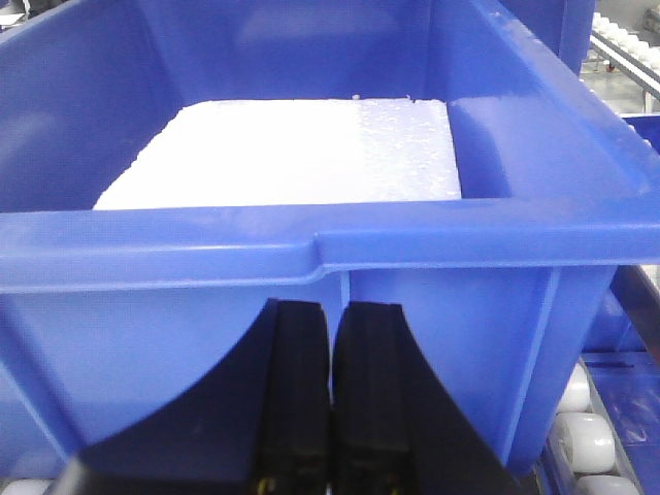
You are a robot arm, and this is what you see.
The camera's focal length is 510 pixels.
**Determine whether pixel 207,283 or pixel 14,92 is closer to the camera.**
pixel 207,283

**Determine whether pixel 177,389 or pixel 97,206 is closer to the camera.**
pixel 177,389

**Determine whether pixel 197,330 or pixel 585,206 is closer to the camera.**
pixel 585,206

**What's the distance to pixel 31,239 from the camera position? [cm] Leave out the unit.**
14.9

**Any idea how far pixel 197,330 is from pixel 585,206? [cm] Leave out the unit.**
13.8

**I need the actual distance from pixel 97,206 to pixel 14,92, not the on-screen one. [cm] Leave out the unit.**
9.0

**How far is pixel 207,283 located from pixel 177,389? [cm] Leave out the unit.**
9.8

